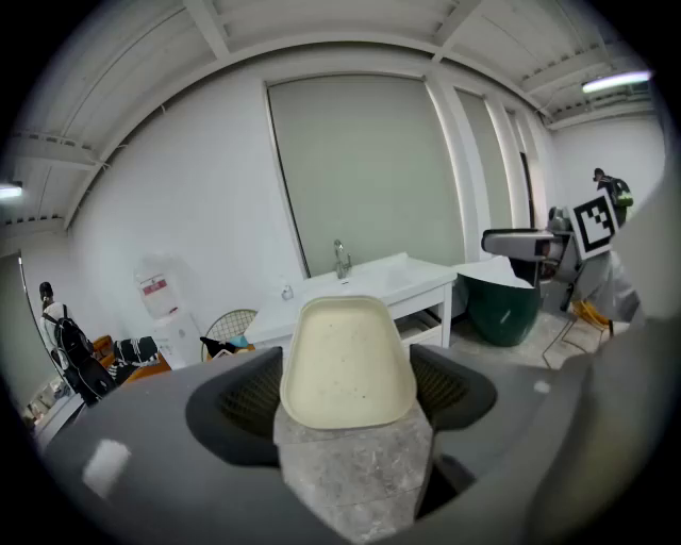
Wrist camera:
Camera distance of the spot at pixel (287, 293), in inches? 35.0 in.
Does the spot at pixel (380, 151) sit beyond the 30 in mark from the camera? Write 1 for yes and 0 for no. 1
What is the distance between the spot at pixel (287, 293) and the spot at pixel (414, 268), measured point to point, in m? 0.741 m.
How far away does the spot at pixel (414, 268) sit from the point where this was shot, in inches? 34.5 in.
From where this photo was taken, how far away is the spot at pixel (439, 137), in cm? 109.7 cm.
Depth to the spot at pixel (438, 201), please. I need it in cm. 122.3 cm.
